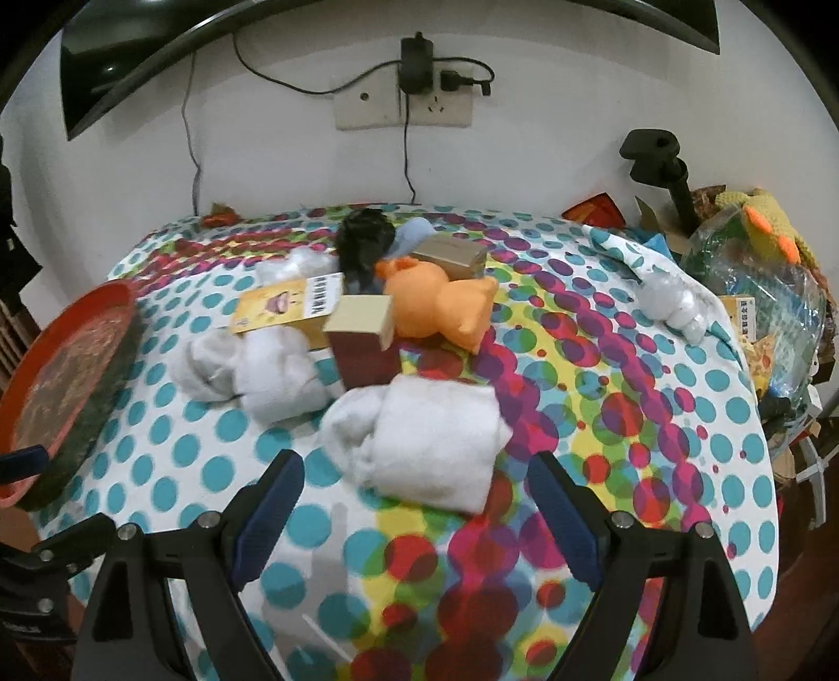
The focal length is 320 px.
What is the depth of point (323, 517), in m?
0.14
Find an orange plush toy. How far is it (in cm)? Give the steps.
Position in the image: (440, 304)
Endpoints: (423, 337), (439, 266)
Size in the image = √((439 - 423)² + (337 - 266)²) = 73 px
Physical size ≈ 4.7 cm
Depth = focal length × physical size / size in the image = 320 × 4.7 / 73 = 20.6 cm
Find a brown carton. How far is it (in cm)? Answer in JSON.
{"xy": [450, 257], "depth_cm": 21.7}
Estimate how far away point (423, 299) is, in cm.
19.4
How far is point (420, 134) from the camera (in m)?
0.33
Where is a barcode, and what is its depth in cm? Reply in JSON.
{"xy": [321, 294], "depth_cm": 21.8}
